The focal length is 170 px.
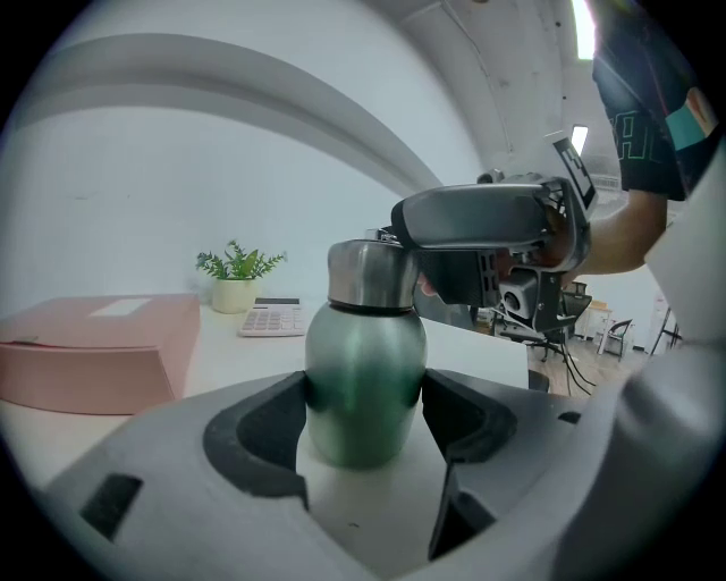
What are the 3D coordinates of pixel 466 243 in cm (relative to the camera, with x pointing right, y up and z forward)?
(4.3, 1.9, 6.3)

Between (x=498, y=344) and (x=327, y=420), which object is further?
(x=498, y=344)

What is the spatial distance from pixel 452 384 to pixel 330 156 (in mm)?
779

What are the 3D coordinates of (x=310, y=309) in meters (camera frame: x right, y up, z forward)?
(-0.144, -0.057, 0.460)

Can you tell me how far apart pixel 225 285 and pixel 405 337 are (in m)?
0.426

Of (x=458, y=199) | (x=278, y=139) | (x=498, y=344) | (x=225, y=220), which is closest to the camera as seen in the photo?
(x=458, y=199)

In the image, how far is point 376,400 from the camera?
0.215ft

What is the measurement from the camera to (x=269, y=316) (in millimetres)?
303

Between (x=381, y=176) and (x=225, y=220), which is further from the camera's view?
(x=381, y=176)

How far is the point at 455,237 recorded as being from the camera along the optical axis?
0.202ft

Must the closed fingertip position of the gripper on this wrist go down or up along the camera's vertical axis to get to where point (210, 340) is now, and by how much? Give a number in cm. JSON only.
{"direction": "down", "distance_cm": 2.7}

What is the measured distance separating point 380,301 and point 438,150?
129.1 cm

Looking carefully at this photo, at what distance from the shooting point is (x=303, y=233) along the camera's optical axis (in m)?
0.560

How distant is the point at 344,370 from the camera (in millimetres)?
66

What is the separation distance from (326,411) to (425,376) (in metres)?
0.053

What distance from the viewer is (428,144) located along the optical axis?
0.773 metres

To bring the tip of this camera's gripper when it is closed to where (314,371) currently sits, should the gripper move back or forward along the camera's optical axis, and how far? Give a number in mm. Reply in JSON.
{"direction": "back", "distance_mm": 37}

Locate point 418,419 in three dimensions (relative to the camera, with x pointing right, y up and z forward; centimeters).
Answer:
(4.9, -11.5, 12.5)

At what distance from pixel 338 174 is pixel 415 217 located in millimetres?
708

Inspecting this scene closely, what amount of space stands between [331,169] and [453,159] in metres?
1.094

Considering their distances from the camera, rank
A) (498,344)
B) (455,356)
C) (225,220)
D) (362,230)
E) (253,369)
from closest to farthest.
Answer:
(253,369), (455,356), (498,344), (225,220), (362,230)

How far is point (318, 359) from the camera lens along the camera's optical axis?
7.2 centimetres

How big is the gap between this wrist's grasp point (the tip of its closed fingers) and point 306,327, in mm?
211

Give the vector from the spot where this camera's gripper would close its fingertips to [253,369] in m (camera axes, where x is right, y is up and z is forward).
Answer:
(-0.133, -0.040, 0.057)

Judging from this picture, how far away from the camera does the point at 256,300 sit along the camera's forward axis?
346 mm

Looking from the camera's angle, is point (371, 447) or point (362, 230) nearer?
point (371, 447)

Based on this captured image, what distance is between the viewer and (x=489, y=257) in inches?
4.93
